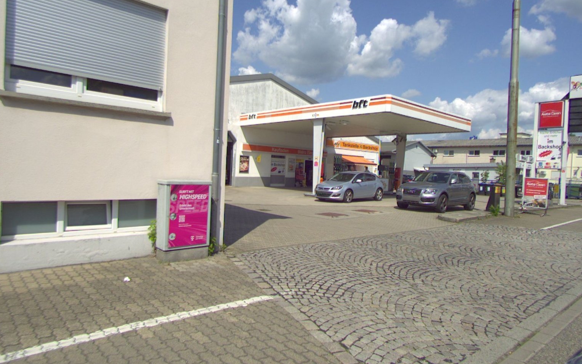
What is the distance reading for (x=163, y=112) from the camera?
17.9ft

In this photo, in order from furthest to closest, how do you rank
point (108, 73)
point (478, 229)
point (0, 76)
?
1. point (478, 229)
2. point (108, 73)
3. point (0, 76)

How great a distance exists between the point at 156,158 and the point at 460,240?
7029 mm

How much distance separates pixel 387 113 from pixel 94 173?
16.2 meters

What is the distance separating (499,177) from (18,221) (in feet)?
148

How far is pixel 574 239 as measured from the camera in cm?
1024

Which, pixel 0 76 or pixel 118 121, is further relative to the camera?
pixel 118 121

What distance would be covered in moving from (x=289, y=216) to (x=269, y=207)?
9.08 ft

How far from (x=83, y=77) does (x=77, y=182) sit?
4.40ft

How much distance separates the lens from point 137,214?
554cm

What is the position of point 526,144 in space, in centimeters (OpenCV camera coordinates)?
(3894, -608, 6458)

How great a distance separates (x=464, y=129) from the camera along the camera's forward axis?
2447 centimetres

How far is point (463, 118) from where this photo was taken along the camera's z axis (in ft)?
75.8

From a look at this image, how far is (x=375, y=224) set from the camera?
11.0m

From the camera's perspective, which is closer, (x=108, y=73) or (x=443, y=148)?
(x=108, y=73)

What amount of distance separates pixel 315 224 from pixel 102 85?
22.1 feet

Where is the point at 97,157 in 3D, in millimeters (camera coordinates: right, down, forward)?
(-2602, -321, 4957)

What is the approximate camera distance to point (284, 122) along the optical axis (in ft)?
80.1

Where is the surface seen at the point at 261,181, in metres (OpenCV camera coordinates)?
(-2.22, -0.01, 28.15)

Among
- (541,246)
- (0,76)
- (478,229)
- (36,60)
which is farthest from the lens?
(478,229)

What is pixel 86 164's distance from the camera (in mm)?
4875

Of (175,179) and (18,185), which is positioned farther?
(175,179)

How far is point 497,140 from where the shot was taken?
7003 cm
